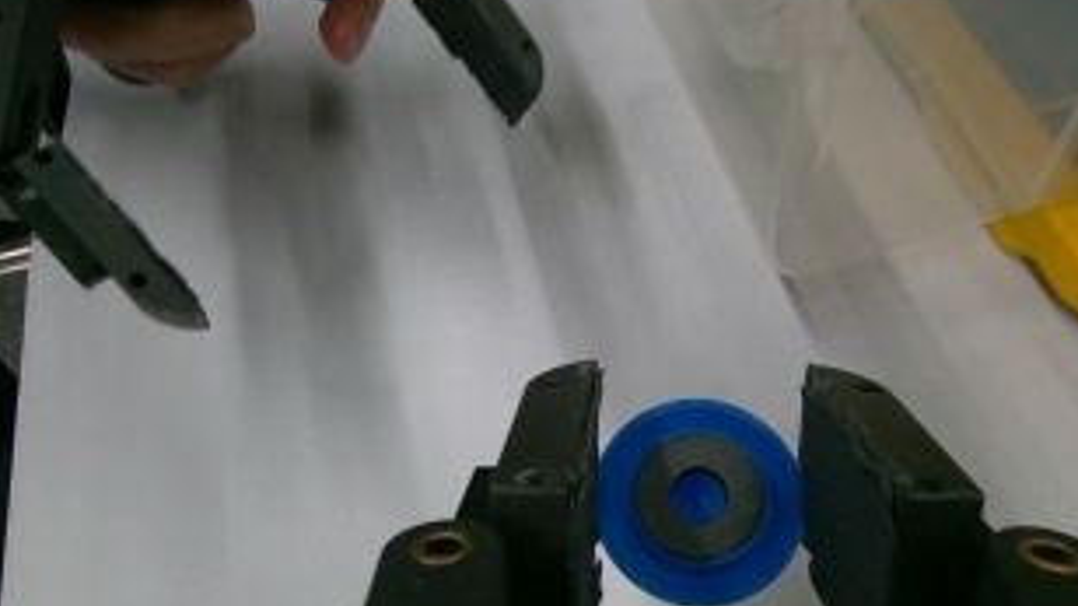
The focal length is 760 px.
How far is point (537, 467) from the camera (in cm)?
7.3
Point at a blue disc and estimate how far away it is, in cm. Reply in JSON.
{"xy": [701, 481], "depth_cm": 8.7}
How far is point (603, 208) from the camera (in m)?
0.234
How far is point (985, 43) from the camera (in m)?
0.138
